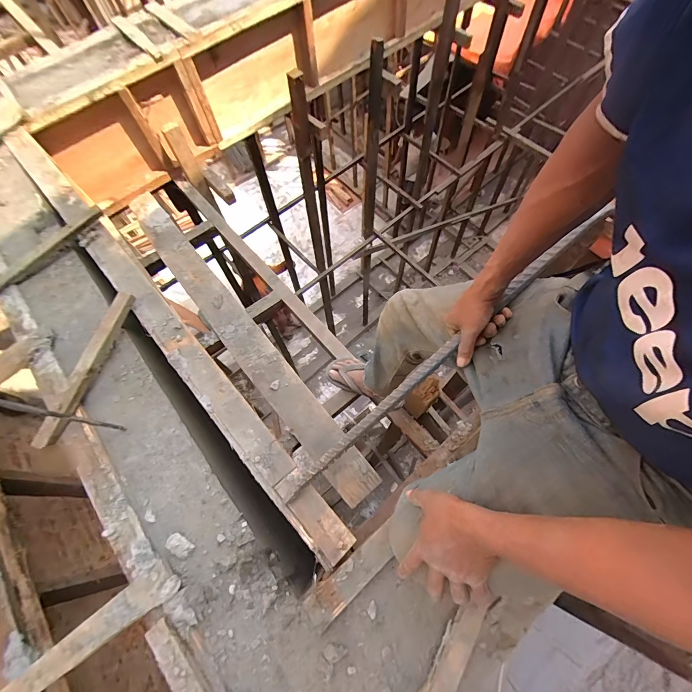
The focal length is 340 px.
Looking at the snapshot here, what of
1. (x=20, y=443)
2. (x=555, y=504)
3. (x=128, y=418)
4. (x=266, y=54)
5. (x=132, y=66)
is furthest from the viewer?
(x=20, y=443)

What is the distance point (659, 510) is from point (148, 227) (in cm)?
167.1

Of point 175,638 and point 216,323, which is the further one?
point 216,323

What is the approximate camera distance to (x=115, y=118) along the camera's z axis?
124.0 cm

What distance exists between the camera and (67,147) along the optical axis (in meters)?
1.192

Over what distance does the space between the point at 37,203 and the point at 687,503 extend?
148.9 centimetres

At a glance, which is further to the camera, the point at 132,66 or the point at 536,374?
the point at 132,66

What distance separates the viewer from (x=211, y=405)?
0.682 meters

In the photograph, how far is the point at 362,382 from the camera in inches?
40.53

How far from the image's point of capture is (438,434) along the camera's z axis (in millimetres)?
1036

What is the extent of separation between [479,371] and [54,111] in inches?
59.74

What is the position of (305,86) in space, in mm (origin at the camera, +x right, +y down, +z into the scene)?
(-185, -1173, 1517)

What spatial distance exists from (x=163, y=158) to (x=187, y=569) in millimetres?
1567

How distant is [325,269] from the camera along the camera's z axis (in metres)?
2.755

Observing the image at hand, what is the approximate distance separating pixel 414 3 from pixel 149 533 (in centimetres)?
239.9

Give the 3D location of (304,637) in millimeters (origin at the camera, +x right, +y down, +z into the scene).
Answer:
(-68, 471, 542)

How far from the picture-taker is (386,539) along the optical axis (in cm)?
58.1

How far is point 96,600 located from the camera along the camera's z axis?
4.412 ft

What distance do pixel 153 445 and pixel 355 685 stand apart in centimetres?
53.5

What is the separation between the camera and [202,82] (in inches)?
53.77

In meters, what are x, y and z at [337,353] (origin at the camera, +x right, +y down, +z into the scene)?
(-0.031, 0.028, 1.186)

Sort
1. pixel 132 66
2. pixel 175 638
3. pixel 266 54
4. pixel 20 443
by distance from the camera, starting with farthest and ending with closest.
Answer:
pixel 20 443
pixel 266 54
pixel 132 66
pixel 175 638

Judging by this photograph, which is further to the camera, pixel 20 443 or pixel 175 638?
pixel 20 443
